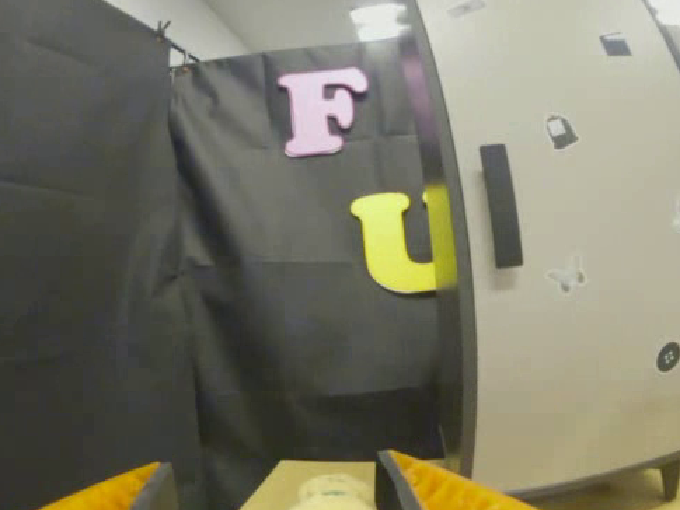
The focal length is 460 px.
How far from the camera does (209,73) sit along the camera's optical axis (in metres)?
1.535

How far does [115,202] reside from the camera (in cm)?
114.7

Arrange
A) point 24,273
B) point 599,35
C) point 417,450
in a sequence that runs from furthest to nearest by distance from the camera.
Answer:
point 417,450 → point 24,273 → point 599,35

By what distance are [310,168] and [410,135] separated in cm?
36.3

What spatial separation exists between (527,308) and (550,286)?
43mm

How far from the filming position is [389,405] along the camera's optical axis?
1.313m

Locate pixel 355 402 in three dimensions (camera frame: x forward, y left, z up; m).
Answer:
(1.320, -0.061, -0.514)

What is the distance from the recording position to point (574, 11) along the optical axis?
18.83 inches

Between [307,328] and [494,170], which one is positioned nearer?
[494,170]

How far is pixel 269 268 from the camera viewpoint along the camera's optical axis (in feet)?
4.545

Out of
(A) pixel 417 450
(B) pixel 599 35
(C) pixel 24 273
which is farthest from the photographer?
(A) pixel 417 450

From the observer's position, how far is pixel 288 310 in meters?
1.365

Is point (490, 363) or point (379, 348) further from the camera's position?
point (379, 348)

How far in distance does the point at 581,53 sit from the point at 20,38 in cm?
124.6

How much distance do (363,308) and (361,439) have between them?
0.469m

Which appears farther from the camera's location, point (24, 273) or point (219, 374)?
point (219, 374)

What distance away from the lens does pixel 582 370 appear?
513 mm

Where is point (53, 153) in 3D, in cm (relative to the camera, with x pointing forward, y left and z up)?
(93.1, 70.5, 28.4)

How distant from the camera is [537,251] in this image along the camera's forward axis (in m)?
0.531

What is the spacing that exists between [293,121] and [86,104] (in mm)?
716

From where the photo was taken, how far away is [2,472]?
2.061 feet

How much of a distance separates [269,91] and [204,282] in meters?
0.803

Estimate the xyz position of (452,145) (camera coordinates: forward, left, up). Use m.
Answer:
(0.561, -0.150, 0.159)
